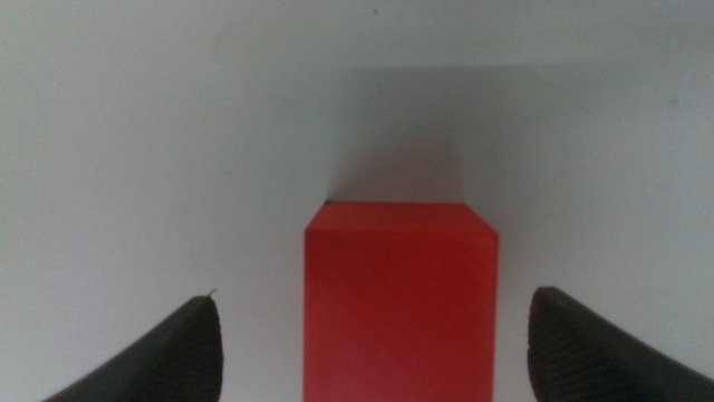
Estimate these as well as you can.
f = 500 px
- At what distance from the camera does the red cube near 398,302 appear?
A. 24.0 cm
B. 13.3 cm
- B
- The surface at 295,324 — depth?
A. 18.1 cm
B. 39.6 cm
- A
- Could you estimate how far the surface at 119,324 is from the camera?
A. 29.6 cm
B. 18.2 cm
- B
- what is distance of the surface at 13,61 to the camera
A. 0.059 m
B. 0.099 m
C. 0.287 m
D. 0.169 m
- D
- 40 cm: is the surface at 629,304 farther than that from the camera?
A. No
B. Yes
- A
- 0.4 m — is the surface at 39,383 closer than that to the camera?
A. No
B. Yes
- B
